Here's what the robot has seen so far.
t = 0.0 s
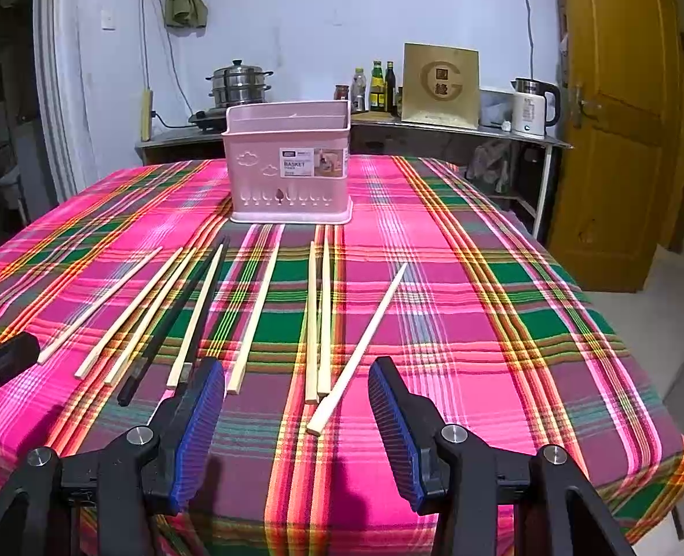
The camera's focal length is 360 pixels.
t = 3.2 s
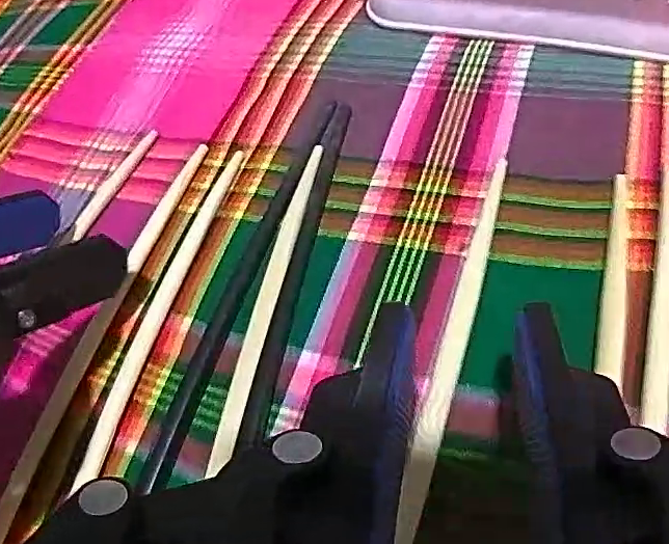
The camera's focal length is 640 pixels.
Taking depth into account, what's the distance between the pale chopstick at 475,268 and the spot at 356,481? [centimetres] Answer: 9.8
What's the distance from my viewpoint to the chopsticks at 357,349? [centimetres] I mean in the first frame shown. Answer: 22.6
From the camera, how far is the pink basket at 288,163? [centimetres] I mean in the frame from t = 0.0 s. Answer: 38.0
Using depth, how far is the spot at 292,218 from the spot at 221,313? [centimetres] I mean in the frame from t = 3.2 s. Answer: 3.6
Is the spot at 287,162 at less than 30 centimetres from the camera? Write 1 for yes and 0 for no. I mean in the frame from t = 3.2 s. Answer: 1
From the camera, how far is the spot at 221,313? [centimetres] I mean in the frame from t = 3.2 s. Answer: 18.5
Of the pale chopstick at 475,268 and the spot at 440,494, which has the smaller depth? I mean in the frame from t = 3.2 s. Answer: spot at 440,494
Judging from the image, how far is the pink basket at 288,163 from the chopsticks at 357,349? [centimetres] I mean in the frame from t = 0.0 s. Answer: 24.1
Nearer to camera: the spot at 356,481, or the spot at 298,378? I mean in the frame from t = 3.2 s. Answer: spot at 356,481
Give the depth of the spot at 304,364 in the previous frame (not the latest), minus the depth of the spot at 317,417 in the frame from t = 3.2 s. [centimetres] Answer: 12.5
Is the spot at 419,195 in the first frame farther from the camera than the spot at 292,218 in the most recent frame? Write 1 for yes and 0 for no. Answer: 1
